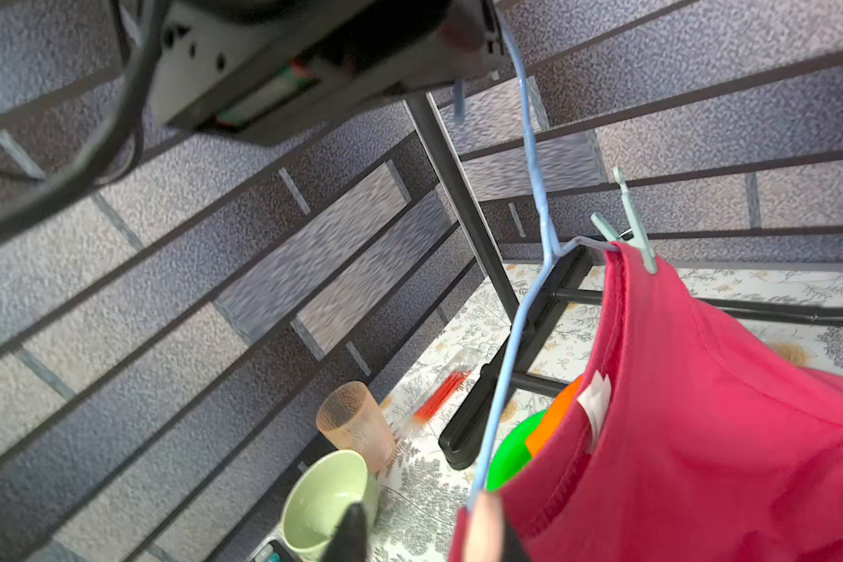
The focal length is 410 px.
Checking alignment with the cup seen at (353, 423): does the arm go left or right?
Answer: left
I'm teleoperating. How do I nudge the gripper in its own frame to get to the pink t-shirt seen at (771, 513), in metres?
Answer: 0.218 to the right / 0.143 down / 0.111 forward
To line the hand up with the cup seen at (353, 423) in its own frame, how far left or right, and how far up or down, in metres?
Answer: 0.083 to the left / 0.275 down
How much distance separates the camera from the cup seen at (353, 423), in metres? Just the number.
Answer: 0.507
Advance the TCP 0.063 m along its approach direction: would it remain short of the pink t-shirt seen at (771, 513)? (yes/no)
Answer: Yes
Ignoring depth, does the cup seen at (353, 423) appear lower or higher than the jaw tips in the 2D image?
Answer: Higher
